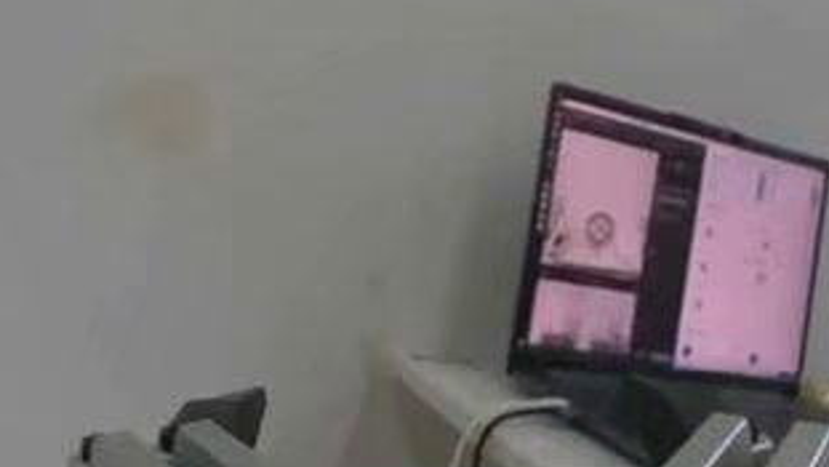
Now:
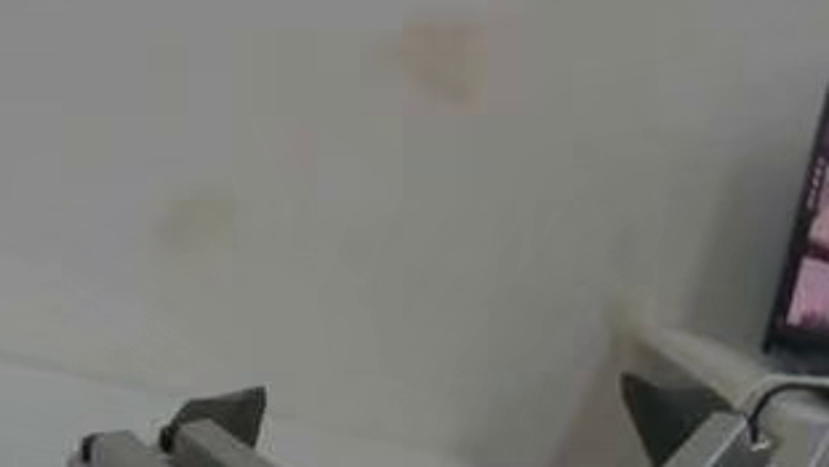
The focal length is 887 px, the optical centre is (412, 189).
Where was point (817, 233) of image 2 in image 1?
[549, 254]
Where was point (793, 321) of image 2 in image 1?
[534, 341]
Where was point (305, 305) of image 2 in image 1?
[38, 382]
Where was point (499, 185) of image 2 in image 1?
[238, 235]
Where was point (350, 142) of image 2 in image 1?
[72, 206]
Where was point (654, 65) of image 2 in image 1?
[386, 101]
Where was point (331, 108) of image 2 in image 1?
[47, 172]
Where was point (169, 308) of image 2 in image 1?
out of view
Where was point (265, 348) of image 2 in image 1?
out of view
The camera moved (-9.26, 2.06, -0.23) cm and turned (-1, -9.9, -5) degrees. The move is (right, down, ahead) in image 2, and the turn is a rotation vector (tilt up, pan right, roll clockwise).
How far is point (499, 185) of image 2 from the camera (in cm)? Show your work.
In image 1: (238, 235)
Lens distortion: small
Corrected for the turn = (238, 235) rotated by (1, 9.9, 5) degrees = (391, 210)
Parallax in x = 391 - 499 = -108 px
Pixels from centre = 391 - 412 = -21 px
Depth = (focal length · move right - pixels from centre · move ahead) / parallax = (887 · (-9.26) - (-21) · (-0.23)) / (-108) = (-8213.62 - 4.83) / (-108) = -8218.45 / (-108) = 76.1 cm
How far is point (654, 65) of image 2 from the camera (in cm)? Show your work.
In image 1: (386, 101)
Lens distortion: small
Corrected for the turn = (386, 101) rotated by (1, 9.9, 5) degrees = (549, 89)
Parallax in x = 549 - 654 = -105 px
Pixels from centre = 549 - 412 = 137 px
Depth = (focal length · move right - pixels from centre · move ahead) / parallax = (887 · (-9.26) - 137 · (-0.23)) / (-105) = (-8213.62 - (-31.51)) / (-105) = -8182.11 / (-105) = 77.9 cm
